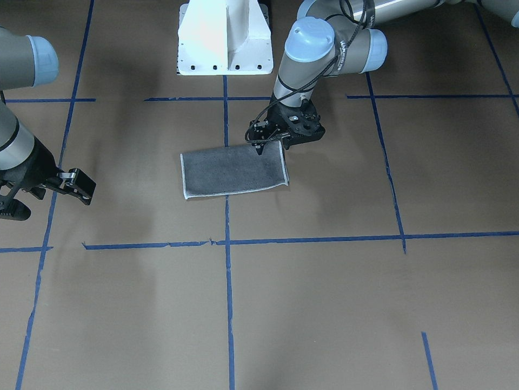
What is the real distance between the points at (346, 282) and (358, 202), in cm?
19.4
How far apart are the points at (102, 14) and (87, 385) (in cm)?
99.0
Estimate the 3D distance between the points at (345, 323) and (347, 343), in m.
0.04
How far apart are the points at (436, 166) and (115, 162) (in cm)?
79.4
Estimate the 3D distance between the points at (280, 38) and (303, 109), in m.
0.45
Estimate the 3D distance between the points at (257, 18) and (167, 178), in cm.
50.4
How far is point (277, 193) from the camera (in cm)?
88.5
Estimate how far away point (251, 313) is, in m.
0.78
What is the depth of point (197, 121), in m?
0.96
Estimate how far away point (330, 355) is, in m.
0.75
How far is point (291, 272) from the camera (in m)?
0.81
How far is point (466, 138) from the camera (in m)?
0.98
